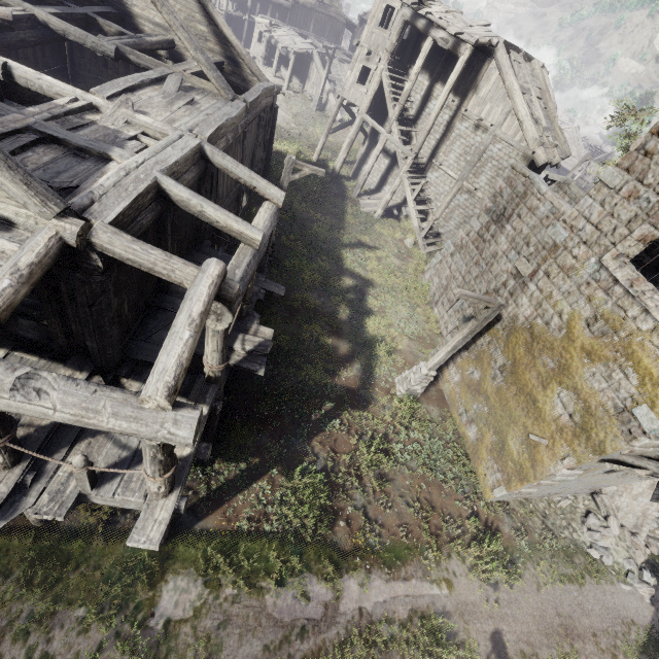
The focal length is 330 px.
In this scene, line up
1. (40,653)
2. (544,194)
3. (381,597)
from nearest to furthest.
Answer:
(40,653)
(381,597)
(544,194)

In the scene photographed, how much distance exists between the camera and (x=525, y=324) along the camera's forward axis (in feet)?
33.8

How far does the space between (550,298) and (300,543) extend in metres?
9.77

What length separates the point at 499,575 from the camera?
9281 mm

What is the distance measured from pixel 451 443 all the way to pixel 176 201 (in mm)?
11140

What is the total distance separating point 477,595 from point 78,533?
32.3 ft

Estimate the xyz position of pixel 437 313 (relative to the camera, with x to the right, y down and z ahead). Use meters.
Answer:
(5.37, -0.80, 16.45)

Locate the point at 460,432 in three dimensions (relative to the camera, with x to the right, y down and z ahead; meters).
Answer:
(4.82, 3.80, 12.10)

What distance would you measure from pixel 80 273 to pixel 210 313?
215 centimetres

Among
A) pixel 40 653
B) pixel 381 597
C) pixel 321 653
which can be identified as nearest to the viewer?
pixel 40 653

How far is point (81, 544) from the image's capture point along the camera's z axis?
700 centimetres

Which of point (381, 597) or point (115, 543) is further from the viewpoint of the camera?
point (381, 597)

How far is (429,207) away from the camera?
2141 cm

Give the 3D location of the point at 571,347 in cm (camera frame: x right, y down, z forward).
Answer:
(653, 49, 888)

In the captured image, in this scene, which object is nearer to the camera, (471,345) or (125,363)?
(125,363)

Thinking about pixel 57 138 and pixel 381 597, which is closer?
pixel 57 138

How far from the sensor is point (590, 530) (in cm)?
1088

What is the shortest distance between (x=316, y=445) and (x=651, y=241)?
10230 mm

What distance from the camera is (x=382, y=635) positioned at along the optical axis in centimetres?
759

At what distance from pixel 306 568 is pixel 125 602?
12.5 ft

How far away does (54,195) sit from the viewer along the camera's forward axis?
491cm

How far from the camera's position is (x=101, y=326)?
614 centimetres

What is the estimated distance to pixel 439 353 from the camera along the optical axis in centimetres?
1134
